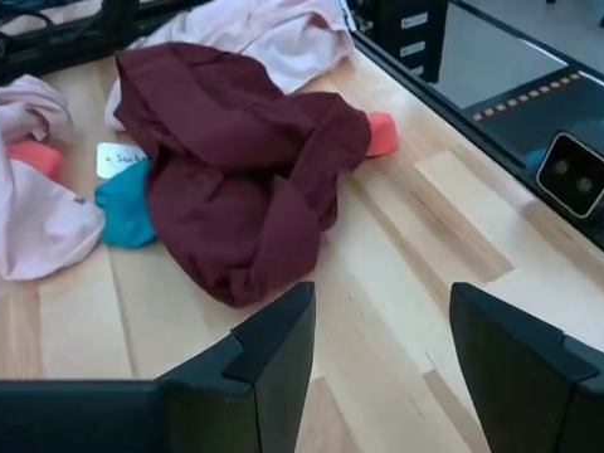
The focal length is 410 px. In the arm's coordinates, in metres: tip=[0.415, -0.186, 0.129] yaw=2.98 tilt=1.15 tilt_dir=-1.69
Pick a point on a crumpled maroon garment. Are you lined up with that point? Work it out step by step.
Crumpled maroon garment: at (244, 164)
Going straight down, the gripper lands at: (395, 445)
Error right in the picture ≈ -0.087 m
Error up in the picture ≈ 0.163 m
Picture right, in the arm's axes = (cos(yaw), sin(yaw)) = (cos(2.98), sin(2.98)) = (-0.987, 0.161)
Picture up, in the arm's axes = (-sin(yaw), cos(yaw)) = (-0.161, -0.987)
Move = error right × picture right + error up × picture up = -0.087 × (-0.987, 0.161) + 0.163 × (-0.161, -0.987) = (0.060, -0.175) m
New position = tip + move = (0.415, -0.186) + (0.060, -0.175) = (0.475, -0.361) m
Length of the move = √(0.060² + (-0.175)²) = 0.185 m
Lined up (within 0.02 m)? 0.185 ≥ 0.02, so no
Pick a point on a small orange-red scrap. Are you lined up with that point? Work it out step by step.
Small orange-red scrap: at (380, 132)
Going straight down, the gripper lands at: (395, 445)
Error right in the picture ≈ 0.006 m, after correcting for the viewing angle (in raw pixels, the point is left of the landing spot)
Error up in the picture ≈ 0.207 m
Picture right, in the arm's axes = (cos(yaw), sin(yaw)) = (cos(2.98), sin(2.98)) = (-0.987, 0.161)
Picture up, in the arm's axes = (-sin(yaw), cos(yaw)) = (-0.161, -0.987)
Move = error right × picture right + error up × picture up = 0.006 × (-0.987, 0.161) + 0.207 × (-0.161, -0.987) = (-0.039, -0.203) m
New position = tip + move = (0.415, -0.186) + (-0.039, -0.203) = (0.376, -0.389) m
Length of the move = √((-0.039)² + (-0.203)²) = 0.207 m
Lined up (within 0.02 m)? 0.207 ≥ 0.02, so no
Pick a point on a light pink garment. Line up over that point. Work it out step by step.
Light pink garment: at (18, 189)
Going straight down, the gripper lands at: (395, 445)
Error right in the picture ≈ -0.236 m
Error up in the picture ≈ 0.145 m
Picture right, in the arm's axes = (cos(yaw), sin(yaw)) = (cos(2.98), sin(2.98)) = (-0.987, 0.161)
Picture up, in the arm's axes = (-sin(yaw), cos(yaw)) = (-0.161, -0.987)
Move = error right × picture right + error up × picture up = -0.236 × (-0.987, 0.161) + 0.145 × (-0.161, -0.987) = (0.210, -0.181) m
New position = tip + move = (0.415, -0.186) + (0.210, -0.181) = (0.625, -0.367) m
Length of the move = √(0.210² + (-0.181)²) = 0.277 m
Already lined up (within 0.02 m)? 0.277 ≥ 0.02, so no
